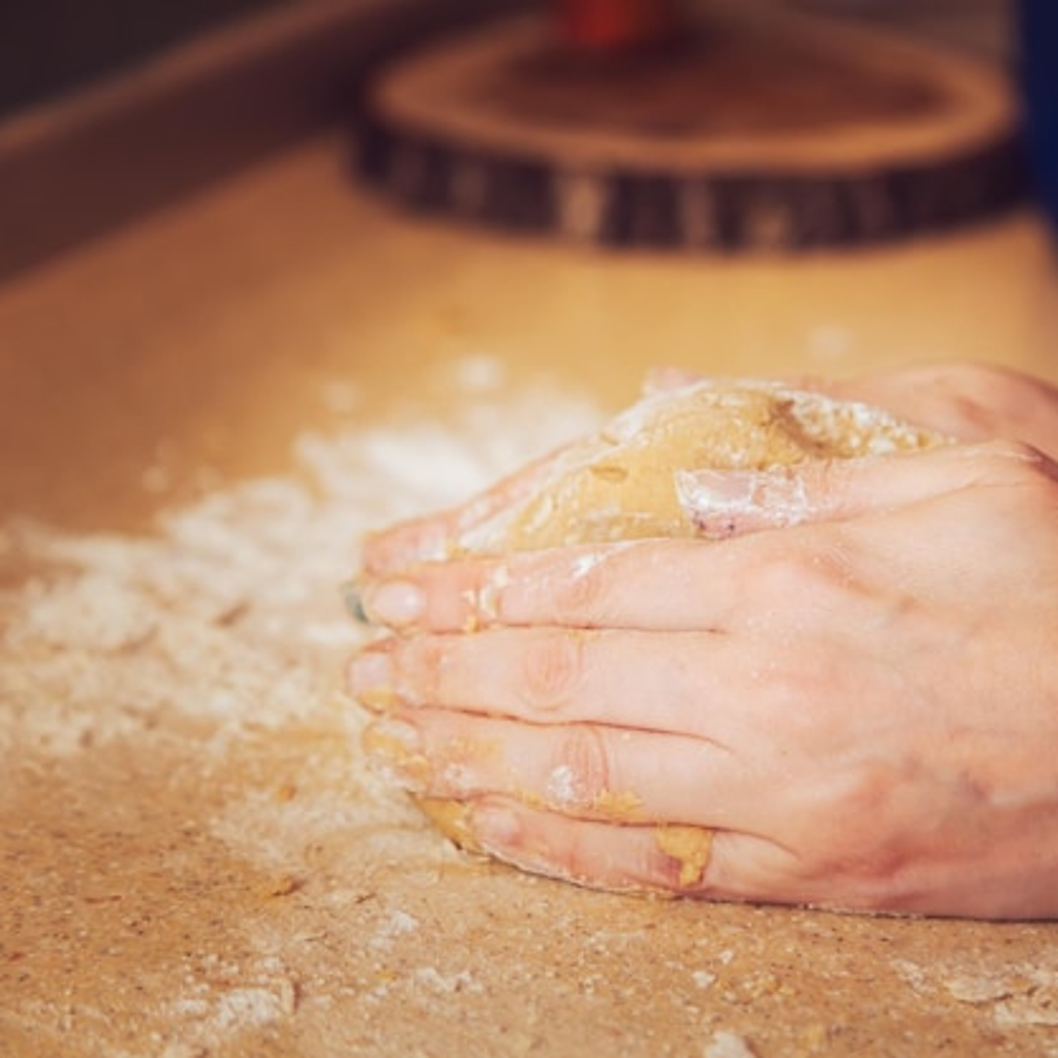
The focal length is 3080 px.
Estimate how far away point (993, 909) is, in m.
0.612
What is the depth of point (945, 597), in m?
0.595
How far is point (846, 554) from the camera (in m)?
0.603
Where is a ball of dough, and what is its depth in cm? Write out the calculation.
Location: (648, 508)
Edges: (435, 823), (759, 381)
Size in the image = √((759 − 435)² + (823 − 381)²) = 548 px
True size ≈ 11.5 cm
Depth = focal length × true size ÷ size in the image = 3080 × 11.5 ÷ 548 = 64.6 cm
